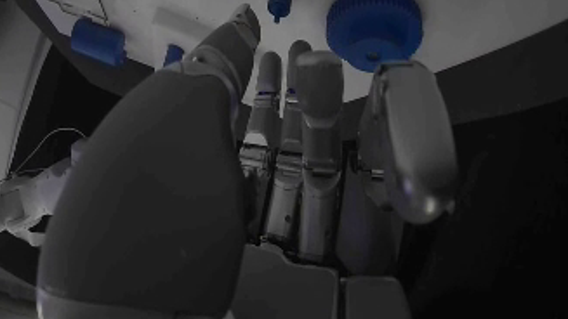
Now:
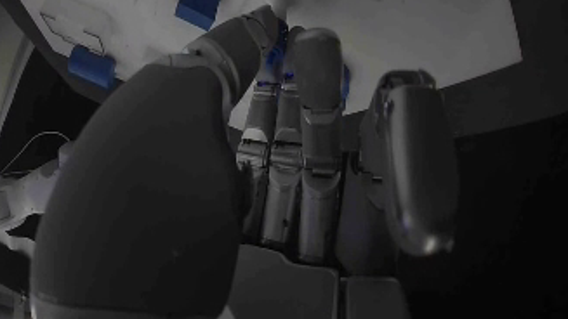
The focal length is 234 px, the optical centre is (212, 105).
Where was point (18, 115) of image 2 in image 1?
[36, 113]
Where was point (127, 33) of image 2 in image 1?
out of view
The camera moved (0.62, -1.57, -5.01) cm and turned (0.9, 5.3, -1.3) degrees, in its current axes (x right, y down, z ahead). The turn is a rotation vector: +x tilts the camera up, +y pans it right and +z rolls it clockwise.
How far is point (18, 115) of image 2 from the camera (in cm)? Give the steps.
Match in image 1: (36, 113)
Lens distortion: too large to triangulate
Depth ≈ 107.2 cm
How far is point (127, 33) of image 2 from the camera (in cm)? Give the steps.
Match in image 1: out of view, so can't triangulate
Depth ≈ 21.8 cm
